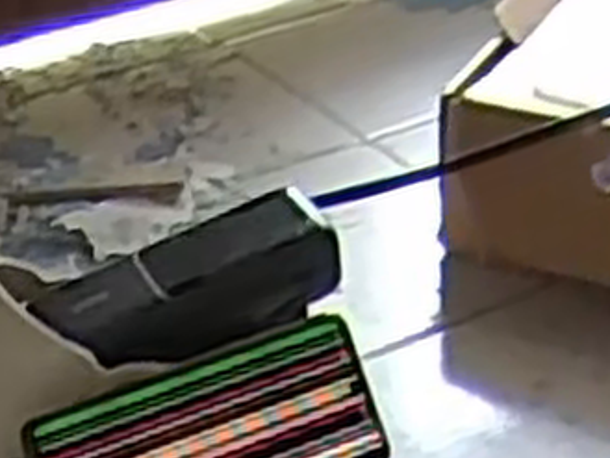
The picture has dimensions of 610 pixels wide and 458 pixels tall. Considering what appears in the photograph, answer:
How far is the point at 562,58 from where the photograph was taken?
40.70 inches

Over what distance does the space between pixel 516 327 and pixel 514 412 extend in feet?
0.222

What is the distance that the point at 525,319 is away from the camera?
0.828 m

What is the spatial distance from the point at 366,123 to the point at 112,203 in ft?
0.663

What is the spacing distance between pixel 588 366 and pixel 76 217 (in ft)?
1.049

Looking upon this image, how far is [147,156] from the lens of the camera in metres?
1.000

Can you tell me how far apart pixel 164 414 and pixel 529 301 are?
0.805 ft

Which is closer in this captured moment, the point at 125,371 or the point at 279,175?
the point at 125,371

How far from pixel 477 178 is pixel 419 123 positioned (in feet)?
0.748

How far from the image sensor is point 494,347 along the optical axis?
808 mm

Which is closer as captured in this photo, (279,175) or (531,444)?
(531,444)

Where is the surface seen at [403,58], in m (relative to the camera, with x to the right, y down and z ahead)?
(0.072, -0.127, 1.116)

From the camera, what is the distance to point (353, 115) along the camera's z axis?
1.043 metres

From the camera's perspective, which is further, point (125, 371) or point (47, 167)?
point (47, 167)

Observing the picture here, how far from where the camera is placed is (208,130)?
3.339ft

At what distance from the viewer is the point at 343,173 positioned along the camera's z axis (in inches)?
39.27

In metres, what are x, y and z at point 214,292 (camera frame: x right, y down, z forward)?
(-0.044, 0.031, 0.723)

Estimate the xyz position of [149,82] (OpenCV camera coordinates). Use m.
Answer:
(-0.118, -0.111, 1.114)

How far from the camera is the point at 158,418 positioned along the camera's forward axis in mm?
686

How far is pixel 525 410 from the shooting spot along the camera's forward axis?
2.521 ft

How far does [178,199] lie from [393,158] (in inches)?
6.12
